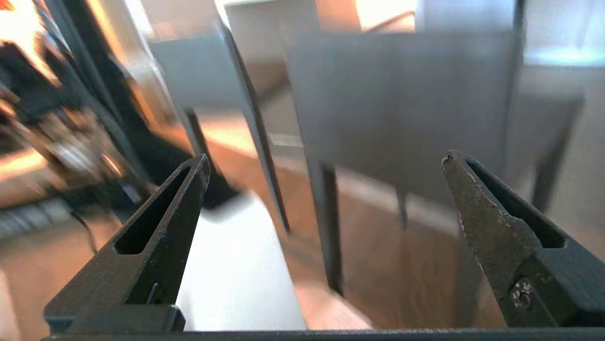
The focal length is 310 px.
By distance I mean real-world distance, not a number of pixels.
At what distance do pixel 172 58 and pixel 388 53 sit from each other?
810 mm

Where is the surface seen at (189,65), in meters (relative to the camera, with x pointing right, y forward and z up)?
(-0.351, 0.935, 0.335)

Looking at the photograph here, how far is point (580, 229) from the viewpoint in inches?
37.88

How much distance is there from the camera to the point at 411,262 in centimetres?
99.6

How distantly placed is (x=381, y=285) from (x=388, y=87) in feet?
2.403

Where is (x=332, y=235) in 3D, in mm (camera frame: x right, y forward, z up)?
(73, 744, -151)

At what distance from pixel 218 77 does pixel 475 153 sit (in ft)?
2.492

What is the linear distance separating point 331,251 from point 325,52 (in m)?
0.495

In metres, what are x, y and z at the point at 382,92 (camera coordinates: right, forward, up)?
(0.108, 0.413, 0.111)

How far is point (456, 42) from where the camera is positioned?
0.314 meters

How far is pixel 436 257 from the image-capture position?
98.9 cm

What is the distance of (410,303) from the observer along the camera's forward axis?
883mm

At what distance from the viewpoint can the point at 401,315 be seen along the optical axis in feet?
2.820

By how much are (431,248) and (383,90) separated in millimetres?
785

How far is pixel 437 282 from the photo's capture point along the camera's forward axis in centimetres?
91.7

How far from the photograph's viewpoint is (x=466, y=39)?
306 millimetres

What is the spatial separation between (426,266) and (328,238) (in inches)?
16.79

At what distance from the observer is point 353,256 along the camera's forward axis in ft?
3.500
